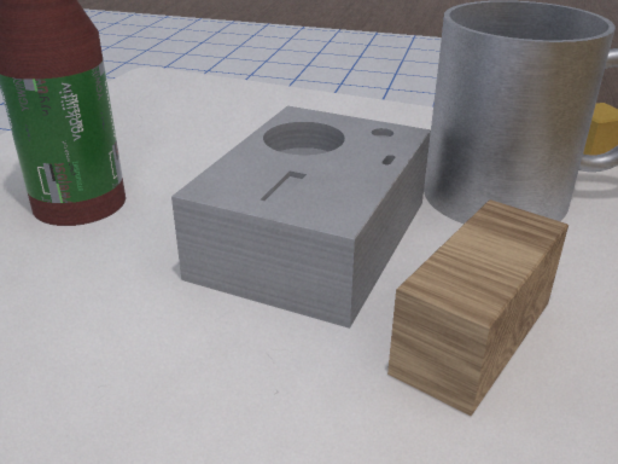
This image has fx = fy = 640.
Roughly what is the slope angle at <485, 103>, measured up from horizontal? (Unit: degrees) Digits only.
90
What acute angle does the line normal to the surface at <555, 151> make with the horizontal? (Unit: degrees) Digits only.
0
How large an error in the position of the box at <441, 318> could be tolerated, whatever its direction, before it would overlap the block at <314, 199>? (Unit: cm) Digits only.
2.9
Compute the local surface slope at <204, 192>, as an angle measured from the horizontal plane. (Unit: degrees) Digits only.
0
